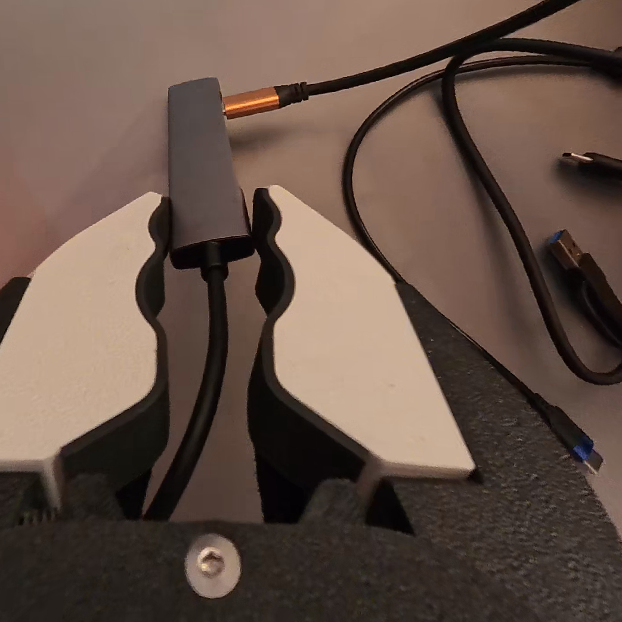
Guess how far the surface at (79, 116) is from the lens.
17.9 centimeters.

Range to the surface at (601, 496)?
22.2 centimeters.

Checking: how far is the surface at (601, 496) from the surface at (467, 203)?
12.1 centimeters.

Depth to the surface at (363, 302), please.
9.4 centimeters.

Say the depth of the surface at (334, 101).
19.7 centimeters.

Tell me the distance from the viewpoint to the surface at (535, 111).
21.2 centimeters.

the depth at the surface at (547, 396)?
21.7 centimeters.

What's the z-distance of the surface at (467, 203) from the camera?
20.9 centimeters.

